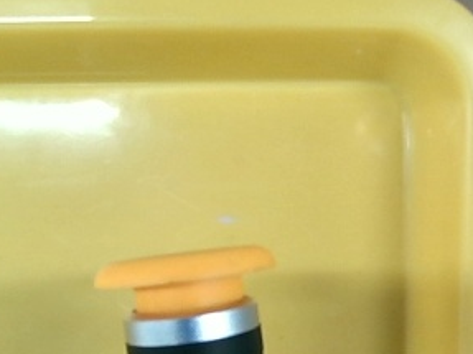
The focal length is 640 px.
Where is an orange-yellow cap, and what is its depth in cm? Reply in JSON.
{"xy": [187, 284], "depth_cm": 13.2}
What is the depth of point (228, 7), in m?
0.176
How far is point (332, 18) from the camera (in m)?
0.178
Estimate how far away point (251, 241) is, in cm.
21.2
